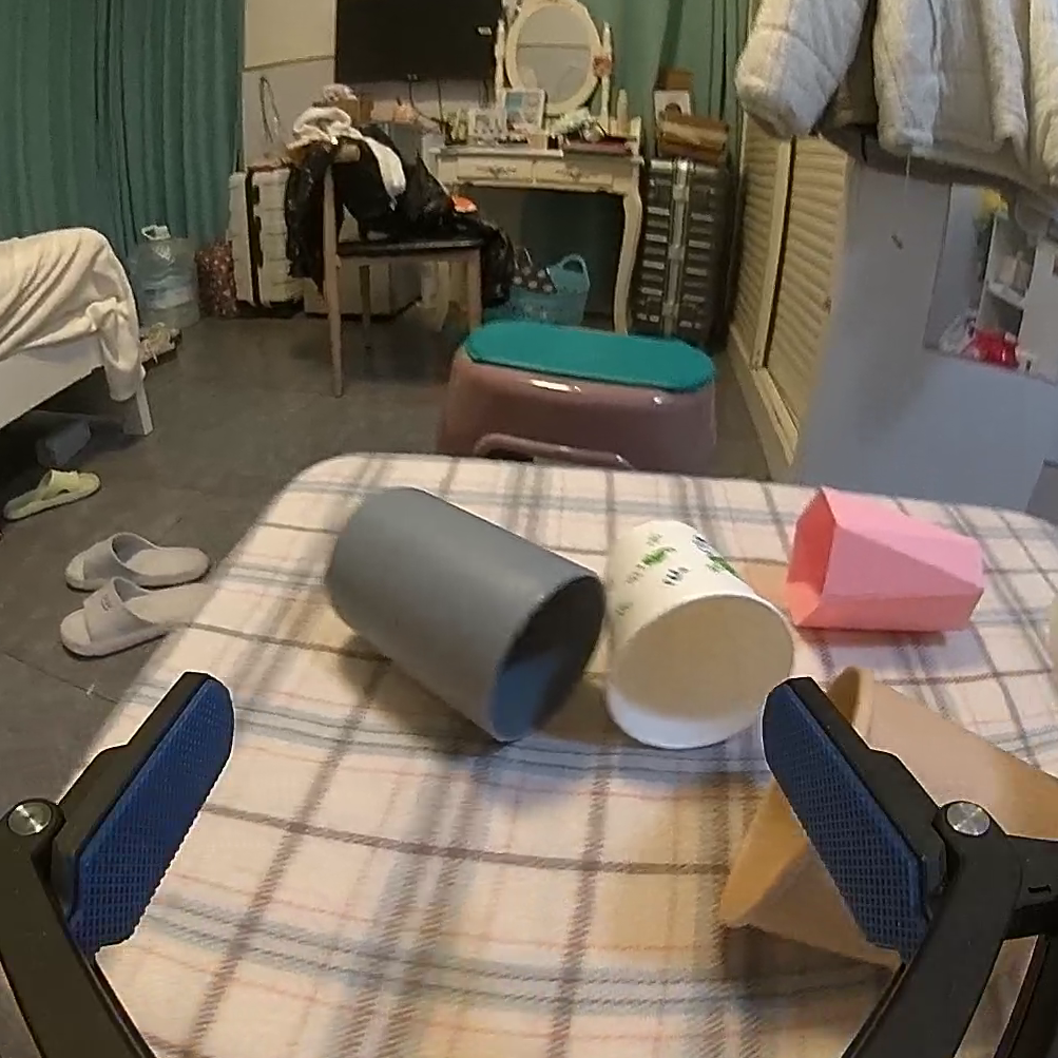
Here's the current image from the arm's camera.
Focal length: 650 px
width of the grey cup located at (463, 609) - 6.5cm.
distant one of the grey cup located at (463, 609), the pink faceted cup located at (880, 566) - The pink faceted cup.
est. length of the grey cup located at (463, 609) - 11.6cm.
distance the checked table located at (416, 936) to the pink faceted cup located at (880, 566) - 24.8cm.
